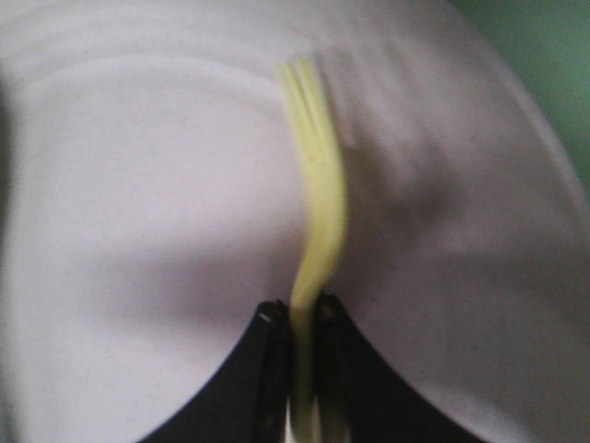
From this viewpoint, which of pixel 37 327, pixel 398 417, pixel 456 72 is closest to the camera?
pixel 398 417

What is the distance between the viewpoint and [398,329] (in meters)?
0.129

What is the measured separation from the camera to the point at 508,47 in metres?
0.115

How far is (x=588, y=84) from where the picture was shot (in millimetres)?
115

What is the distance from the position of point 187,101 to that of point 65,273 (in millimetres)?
64

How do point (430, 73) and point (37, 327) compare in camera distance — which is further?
point (37, 327)

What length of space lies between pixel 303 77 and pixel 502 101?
0.051 m

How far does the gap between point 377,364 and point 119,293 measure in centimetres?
8.6

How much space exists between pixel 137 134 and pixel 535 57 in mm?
106

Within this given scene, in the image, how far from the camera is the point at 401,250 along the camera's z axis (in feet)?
0.409

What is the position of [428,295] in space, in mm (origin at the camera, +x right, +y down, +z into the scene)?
(38, 23, 126)

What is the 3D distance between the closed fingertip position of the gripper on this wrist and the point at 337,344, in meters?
0.029

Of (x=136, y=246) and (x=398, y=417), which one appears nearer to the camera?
(x=398, y=417)

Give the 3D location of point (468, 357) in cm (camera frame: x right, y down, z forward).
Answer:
(4.9, 4.1, 12.7)

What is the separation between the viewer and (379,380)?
0.251ft

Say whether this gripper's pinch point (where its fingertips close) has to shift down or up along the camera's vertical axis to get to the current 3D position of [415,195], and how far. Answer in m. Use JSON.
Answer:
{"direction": "up", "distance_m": 0.036}

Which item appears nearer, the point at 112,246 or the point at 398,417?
the point at 398,417

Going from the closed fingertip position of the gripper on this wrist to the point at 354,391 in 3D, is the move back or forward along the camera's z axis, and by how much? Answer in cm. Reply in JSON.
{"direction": "back", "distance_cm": 4.3}

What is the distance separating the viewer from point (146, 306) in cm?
13.6

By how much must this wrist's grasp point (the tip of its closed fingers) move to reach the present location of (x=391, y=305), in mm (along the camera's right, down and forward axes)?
(25, -5, 11)

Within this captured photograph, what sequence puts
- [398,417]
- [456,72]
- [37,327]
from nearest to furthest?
1. [398,417]
2. [456,72]
3. [37,327]

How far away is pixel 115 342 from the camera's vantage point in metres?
0.139

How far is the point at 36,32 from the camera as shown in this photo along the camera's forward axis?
0.127m

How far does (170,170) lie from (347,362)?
0.075 meters

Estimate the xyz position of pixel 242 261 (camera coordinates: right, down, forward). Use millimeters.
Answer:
(-14, 15, 131)

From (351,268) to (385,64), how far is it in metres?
0.055

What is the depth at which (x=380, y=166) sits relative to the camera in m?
0.122
